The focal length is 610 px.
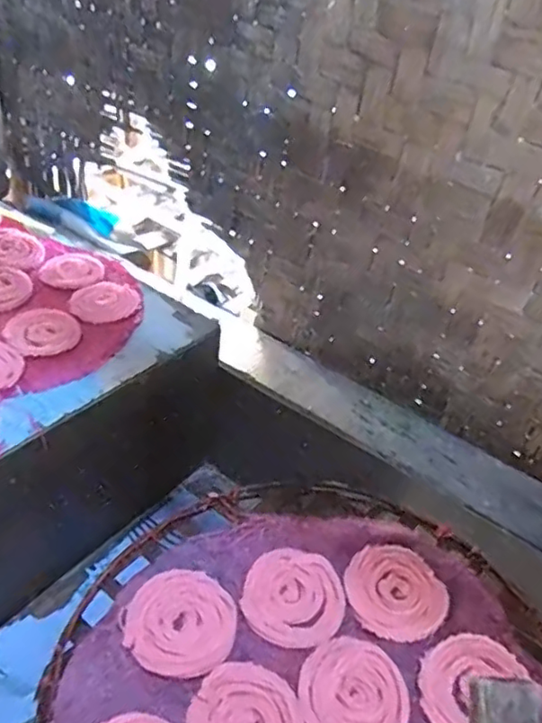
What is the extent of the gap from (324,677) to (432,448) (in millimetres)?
433

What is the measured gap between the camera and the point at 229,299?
1056 mm

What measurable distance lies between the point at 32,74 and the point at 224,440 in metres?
0.777

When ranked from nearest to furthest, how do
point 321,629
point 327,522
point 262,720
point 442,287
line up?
point 262,720, point 321,629, point 327,522, point 442,287

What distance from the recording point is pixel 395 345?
0.851m

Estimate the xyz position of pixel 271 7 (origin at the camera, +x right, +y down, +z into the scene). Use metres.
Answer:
(0.000, -0.425, 0.716)

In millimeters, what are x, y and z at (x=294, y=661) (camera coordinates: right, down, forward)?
(17, 222, 456)

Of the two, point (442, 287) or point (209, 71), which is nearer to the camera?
point (442, 287)

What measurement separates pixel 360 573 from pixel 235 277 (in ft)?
2.217

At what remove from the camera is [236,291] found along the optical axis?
109.4 centimetres

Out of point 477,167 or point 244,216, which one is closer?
point 477,167

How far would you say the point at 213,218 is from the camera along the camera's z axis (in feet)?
3.126

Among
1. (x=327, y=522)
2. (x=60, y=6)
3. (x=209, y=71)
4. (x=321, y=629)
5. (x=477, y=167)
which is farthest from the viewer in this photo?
(x=60, y=6)

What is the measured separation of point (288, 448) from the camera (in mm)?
798

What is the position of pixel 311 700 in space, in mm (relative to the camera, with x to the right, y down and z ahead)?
(28, 237, 433)

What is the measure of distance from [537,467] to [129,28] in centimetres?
85.2

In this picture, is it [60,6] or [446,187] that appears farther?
[60,6]

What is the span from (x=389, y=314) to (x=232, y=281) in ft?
1.189

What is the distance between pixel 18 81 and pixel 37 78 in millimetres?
56

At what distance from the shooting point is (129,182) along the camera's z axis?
4.468 feet

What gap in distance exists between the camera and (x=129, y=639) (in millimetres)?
443

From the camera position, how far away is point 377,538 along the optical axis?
54.0 cm

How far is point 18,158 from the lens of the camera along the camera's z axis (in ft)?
3.958
